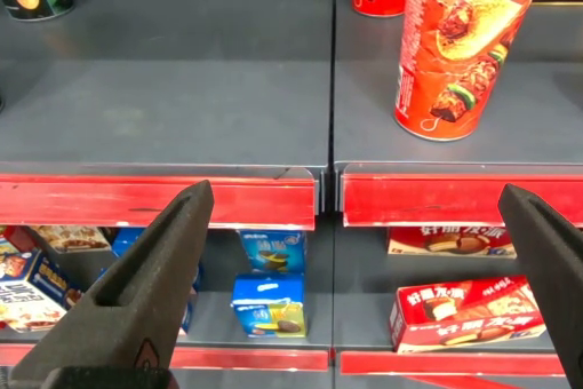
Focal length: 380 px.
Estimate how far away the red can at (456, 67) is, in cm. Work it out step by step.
Real span ~ 6.5 cm
Endpoints: (399, 63), (499, 71)
Span in the image = sqrt((499 - 399)**2 + (71 - 63)**2) = 100 px
Depth = focal length * real span / span in the image = 380 * 6.5 / 100 = 24.7 cm
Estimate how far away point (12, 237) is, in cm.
61.1
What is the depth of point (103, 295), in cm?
7.7
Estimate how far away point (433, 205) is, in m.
0.27
